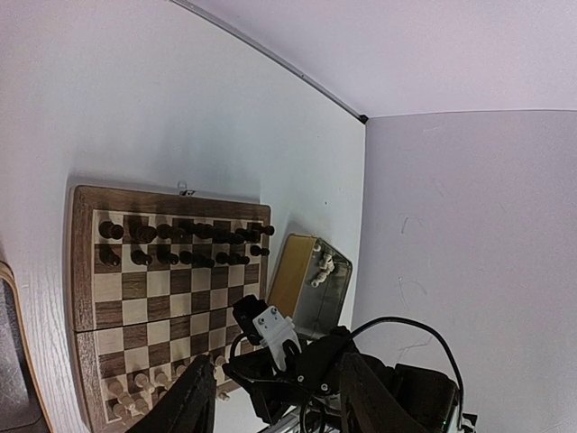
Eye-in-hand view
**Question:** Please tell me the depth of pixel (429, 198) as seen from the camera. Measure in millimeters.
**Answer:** Around 733mm

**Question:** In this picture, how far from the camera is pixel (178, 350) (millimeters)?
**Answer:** Around 339mm

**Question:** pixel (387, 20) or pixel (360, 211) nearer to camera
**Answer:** Pixel (387, 20)

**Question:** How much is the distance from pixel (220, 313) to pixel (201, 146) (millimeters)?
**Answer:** Around 224mm

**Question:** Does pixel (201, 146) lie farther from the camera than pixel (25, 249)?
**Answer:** Yes

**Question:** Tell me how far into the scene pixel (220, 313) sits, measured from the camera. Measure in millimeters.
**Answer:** Around 394mm

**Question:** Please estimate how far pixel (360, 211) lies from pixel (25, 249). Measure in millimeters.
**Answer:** Around 733mm

